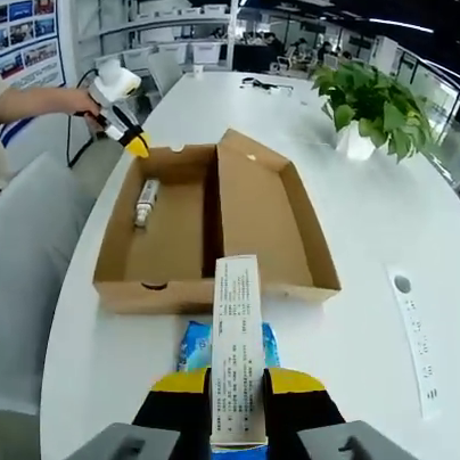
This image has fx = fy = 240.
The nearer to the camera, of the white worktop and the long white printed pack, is the long white printed pack.
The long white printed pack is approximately 3 cm in width.
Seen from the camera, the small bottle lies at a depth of 39 cm.
